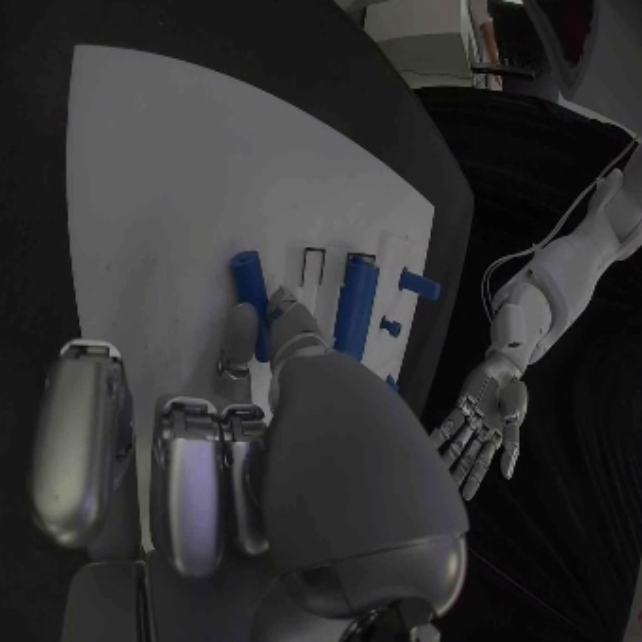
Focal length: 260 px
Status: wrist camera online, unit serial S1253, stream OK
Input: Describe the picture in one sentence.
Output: A robot hand seen up close handles a blue cylinder on a pale work surface, with other blue parts beside it and another robotic hand off to the right.
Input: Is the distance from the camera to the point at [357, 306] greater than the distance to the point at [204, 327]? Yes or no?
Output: yes
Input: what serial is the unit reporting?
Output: The unit serial is S1253.
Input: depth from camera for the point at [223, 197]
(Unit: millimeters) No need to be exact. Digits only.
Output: 117
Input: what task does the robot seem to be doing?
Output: Picking or placing blue cylindrical parts
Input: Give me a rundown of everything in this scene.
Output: A grey robot hand is reaching over a pale board on a dark surface, with its fingers around a blue cylinder. More blue parts, including another long cylinder and some smaller pieces, sit on a white holder to the right. A second robot arm with an open hand is on the right over a black area.
